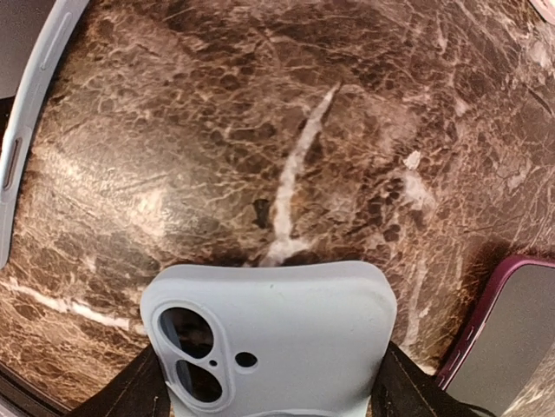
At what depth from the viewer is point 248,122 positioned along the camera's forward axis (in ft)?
0.25

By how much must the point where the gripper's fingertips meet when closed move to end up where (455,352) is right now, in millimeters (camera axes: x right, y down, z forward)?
(75, 6, 1)

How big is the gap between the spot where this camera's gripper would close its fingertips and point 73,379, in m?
0.09

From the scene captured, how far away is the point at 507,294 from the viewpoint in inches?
3.68

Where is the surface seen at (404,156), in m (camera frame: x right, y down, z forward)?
(0.039, -0.015, 0.079)

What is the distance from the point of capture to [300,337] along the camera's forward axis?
0.08 m

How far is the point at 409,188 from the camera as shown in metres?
0.08

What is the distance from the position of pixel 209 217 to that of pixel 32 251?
0.233ft

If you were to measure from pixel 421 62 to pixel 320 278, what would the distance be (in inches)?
2.69

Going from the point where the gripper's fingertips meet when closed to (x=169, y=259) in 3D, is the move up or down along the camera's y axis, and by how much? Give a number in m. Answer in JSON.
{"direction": "up", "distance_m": 0.037}

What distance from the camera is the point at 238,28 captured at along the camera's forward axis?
0.07 meters

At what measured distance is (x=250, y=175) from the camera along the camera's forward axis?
0.08 meters

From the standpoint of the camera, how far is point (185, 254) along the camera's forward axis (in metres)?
0.09

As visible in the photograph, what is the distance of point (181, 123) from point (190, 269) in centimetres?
4.0

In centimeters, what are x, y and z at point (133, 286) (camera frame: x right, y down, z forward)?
(-4.4, 2.5, 8.8)

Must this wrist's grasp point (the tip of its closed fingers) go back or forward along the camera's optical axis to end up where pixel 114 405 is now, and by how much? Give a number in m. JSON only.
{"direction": "back", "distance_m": 0.037}

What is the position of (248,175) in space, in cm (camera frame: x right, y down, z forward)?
(-0.6, -0.9, 8.0)

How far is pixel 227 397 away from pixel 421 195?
0.09 meters

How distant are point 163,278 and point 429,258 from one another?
0.271ft

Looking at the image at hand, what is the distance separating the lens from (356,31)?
7.0cm

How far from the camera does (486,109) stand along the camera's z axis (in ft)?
0.25
